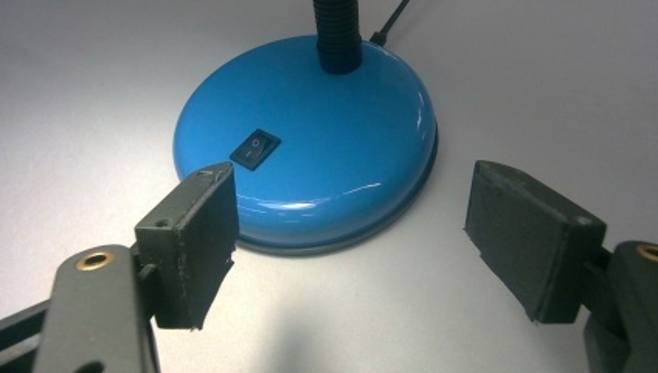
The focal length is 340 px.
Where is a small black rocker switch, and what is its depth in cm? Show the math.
Pixel: (258, 148)
Edges: (240, 164), (270, 133)
Apparent size = sqrt((270 - 240)**2 + (164 - 133)**2) = 43 px
True size ~ 2.1 cm
Depth = focal length * true size / apparent size = 340 * 2.1 / 43 = 16.6 cm
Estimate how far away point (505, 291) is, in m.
0.137
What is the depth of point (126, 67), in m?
0.253
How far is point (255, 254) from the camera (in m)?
0.158
